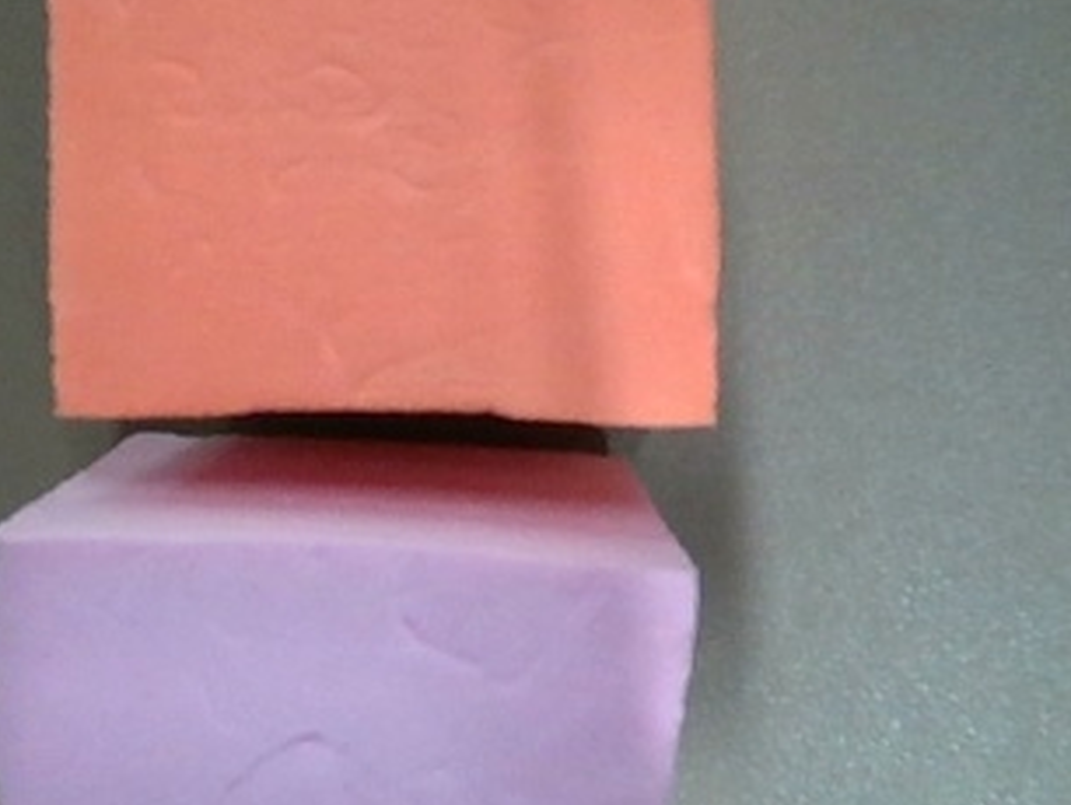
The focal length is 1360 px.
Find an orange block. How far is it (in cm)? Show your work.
Position in the image: (383, 43)
Opposite edges: (54, 105), (712, 105)
Size in the image = 712 − 54 = 658 px
True size ≈ 6.0 cm
Distance = focal length × true size / size in the image = 1360 × 6.0 / 658 = 12.4 cm
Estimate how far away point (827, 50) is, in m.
0.175
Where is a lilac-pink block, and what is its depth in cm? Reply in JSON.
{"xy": [337, 705], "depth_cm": 11.2}
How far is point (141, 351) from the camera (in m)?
0.125
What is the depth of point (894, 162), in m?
0.174
